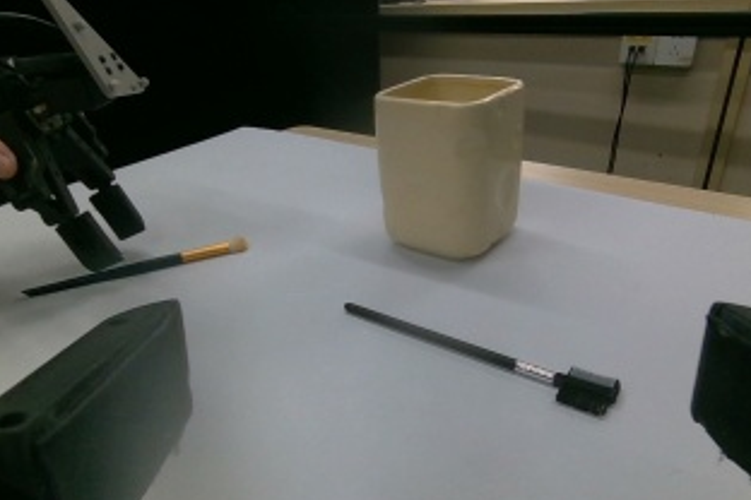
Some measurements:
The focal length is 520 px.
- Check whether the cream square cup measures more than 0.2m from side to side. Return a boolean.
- False
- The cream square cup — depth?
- ~0.311m
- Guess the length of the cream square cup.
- ~0.137m
